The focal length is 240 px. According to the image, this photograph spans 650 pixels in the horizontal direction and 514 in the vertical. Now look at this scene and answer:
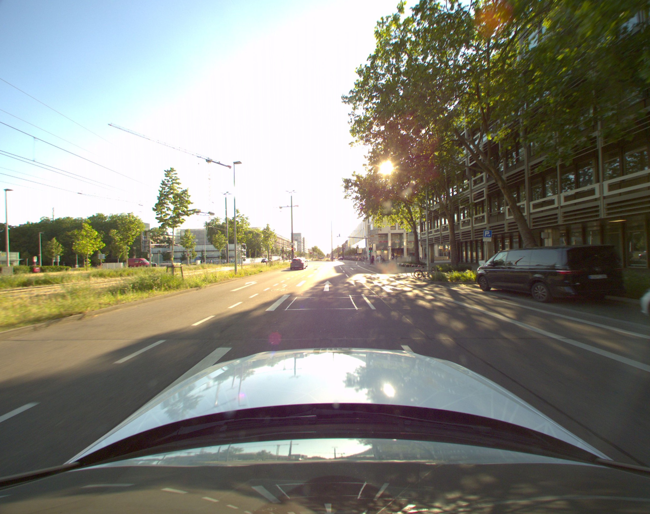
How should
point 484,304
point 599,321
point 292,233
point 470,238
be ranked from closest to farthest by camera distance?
1. point 599,321
2. point 484,304
3. point 470,238
4. point 292,233

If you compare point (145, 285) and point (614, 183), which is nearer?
point (145, 285)

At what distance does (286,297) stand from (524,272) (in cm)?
897

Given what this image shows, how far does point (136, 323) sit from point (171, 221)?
836 centimetres

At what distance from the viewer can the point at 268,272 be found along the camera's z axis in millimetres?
24642

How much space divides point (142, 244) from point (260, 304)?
2189 inches

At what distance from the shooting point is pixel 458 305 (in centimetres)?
794

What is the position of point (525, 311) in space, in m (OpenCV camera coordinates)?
(5.66, 1.58, 7.02)

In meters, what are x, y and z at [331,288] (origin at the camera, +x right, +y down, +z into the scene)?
(0.11, 1.61, 12.07)

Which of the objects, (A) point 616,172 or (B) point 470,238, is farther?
(B) point 470,238

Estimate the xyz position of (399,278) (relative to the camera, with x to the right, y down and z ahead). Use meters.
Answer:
(5.16, 1.70, 17.92)

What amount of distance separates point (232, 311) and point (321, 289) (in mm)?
5208

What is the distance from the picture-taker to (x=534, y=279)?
28.0 feet

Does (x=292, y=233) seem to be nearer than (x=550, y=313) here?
No

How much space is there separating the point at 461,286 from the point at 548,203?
12279 mm

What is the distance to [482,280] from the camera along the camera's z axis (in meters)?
11.6

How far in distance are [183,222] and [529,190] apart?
24.1m

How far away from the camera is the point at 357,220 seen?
82.4 ft

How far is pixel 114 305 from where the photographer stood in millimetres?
7439

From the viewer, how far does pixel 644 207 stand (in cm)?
1289

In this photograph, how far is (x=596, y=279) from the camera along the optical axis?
24.3ft

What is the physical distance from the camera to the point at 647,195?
11974 mm

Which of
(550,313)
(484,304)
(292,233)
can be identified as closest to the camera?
(550,313)
